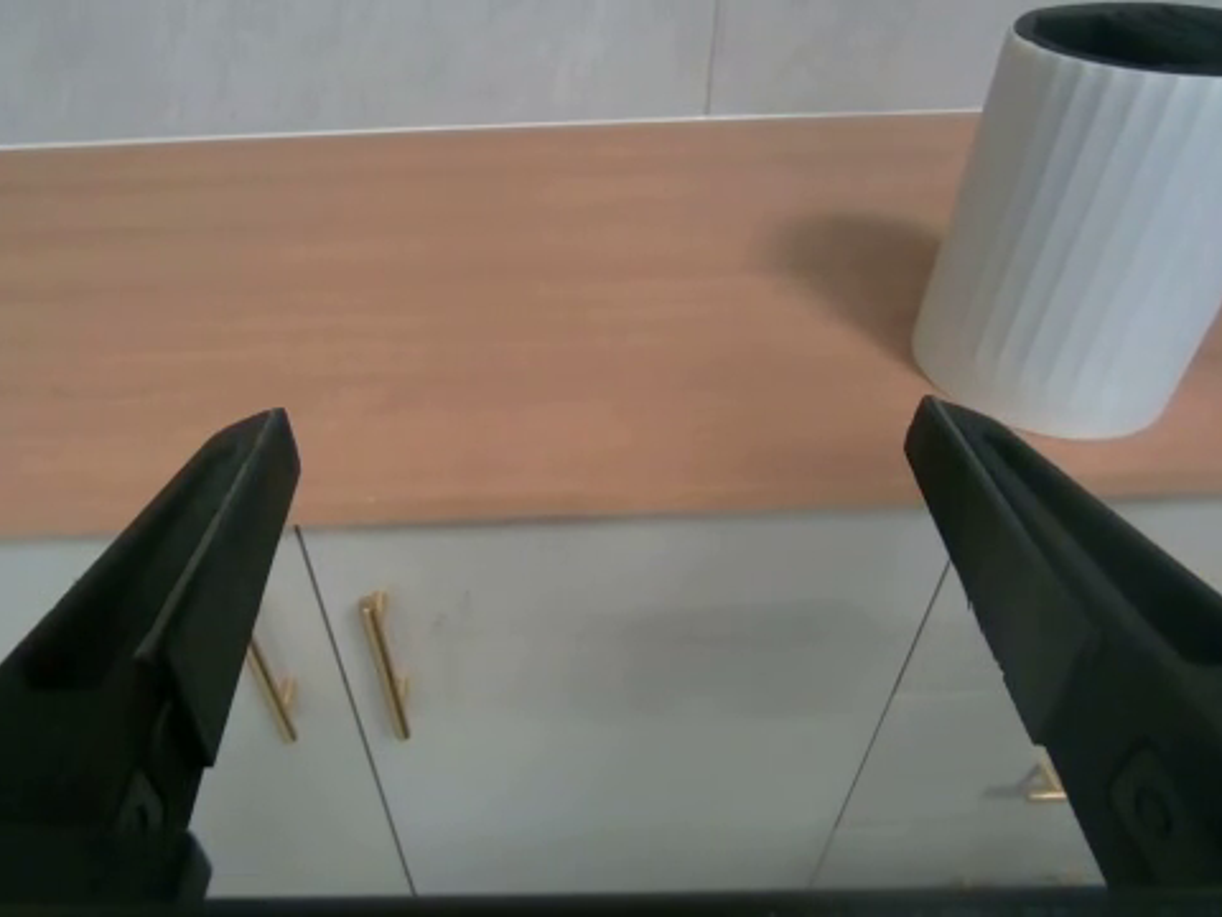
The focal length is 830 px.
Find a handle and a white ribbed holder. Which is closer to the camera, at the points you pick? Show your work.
Handle: pixel (375, 607), depth ≈ 51.2 cm
White ribbed holder: pixel (1134, 164), depth ≈ 39.2 cm
Comparison: 39.2 < 51.2
Answer: white ribbed holder
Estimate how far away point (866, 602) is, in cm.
55.1
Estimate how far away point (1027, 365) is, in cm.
47.2
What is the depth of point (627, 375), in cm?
54.7
